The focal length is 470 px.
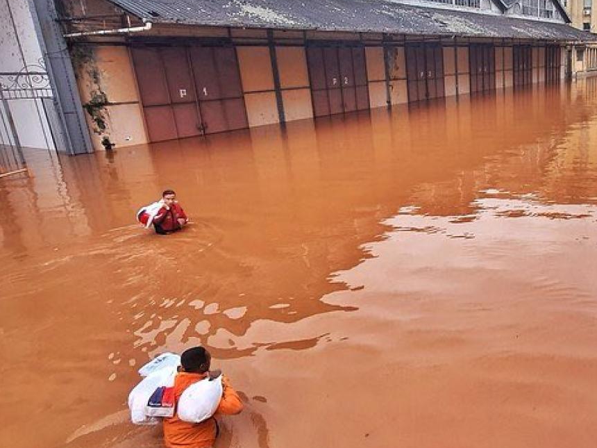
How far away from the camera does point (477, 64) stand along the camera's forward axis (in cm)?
3035

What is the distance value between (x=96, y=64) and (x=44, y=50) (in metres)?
1.43

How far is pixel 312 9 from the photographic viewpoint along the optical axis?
17.7m

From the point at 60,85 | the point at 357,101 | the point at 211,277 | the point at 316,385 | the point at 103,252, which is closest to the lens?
the point at 316,385

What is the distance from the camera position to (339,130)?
49.3 ft

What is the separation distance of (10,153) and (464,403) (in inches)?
628

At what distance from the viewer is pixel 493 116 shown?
648 inches

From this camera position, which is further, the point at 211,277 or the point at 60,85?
the point at 60,85

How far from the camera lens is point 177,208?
5650 mm

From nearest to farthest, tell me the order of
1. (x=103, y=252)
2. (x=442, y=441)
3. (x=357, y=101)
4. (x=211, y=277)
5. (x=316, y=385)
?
(x=442, y=441), (x=316, y=385), (x=211, y=277), (x=103, y=252), (x=357, y=101)

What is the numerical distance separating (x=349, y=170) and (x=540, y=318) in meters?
5.64

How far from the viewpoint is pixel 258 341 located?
3.24 meters

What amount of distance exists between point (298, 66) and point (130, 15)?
29.9ft

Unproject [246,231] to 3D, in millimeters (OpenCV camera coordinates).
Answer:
(-612, 90, 5506)

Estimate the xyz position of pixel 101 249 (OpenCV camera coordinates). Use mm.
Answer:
(-2243, 285, 5237)

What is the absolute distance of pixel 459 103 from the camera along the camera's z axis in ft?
74.6

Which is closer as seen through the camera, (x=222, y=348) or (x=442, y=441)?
(x=442, y=441)

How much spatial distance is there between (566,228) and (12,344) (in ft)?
16.7

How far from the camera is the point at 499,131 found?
12700 mm

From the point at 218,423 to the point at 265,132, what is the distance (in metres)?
14.1

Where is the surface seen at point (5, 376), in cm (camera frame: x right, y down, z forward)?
(-191, 99, 294)

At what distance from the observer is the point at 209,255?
4.86 meters

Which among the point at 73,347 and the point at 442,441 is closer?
the point at 442,441
